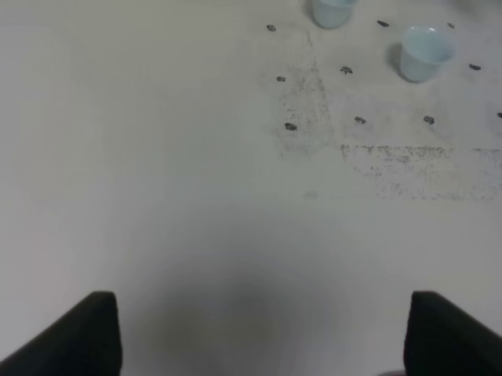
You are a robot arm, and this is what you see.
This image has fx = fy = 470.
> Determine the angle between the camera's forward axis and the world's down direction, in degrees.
Around 34°
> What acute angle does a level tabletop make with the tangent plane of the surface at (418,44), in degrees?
Around 48°
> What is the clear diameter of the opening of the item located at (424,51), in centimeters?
Around 4.7 centimeters
